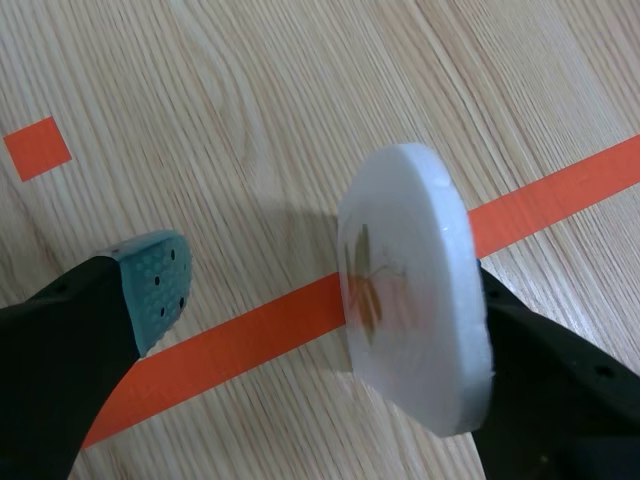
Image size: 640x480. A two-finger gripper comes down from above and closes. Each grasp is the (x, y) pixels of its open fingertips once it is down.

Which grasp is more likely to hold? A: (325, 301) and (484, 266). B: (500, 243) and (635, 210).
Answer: A

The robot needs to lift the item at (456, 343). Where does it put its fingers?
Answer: [[346, 128], [460, 458]]

